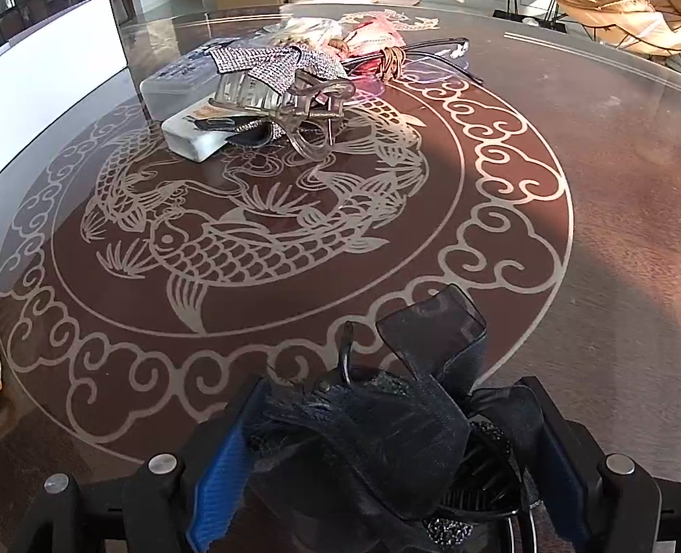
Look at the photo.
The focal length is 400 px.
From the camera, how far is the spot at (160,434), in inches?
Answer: 4.8
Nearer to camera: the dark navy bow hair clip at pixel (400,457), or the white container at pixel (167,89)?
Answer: dark navy bow hair clip
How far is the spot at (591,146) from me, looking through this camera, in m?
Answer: 0.201
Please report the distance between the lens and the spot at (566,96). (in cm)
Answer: 24.4
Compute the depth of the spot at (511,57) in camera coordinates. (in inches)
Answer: 11.5
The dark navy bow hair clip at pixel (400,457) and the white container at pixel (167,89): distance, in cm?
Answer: 26.3
